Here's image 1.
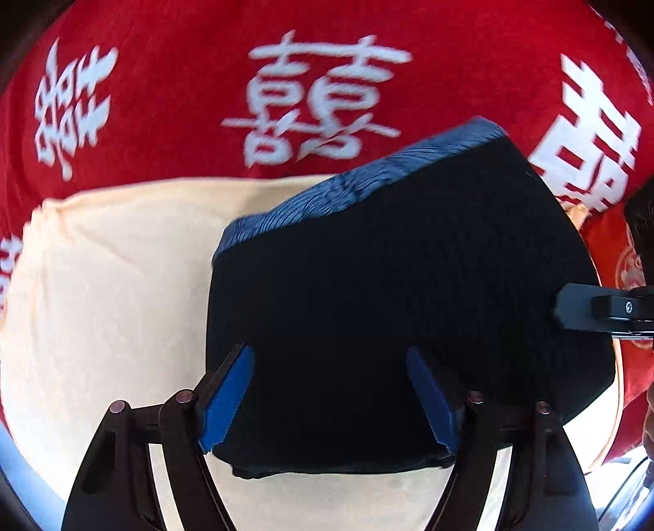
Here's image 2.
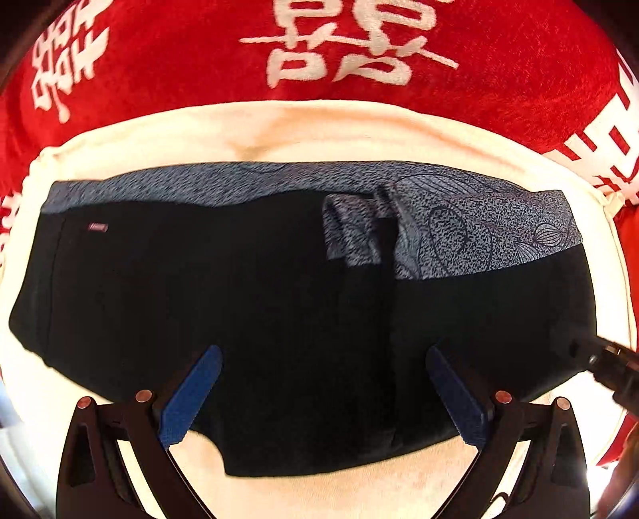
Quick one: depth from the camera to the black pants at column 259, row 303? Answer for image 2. About 121 millimetres.
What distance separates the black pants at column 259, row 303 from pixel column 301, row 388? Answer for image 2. About 47 millimetres, straight-line.
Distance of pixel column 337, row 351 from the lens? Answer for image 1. Depth: 118 millimetres.
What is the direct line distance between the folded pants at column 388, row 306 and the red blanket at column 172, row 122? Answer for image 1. Roughly 240 millimetres.
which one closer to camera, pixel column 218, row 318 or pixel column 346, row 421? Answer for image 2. Pixel column 346, row 421, by the look of it.
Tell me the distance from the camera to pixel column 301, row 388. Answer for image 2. 104 millimetres or so.
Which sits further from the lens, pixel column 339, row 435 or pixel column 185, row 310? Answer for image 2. Pixel column 185, row 310 is more distant.
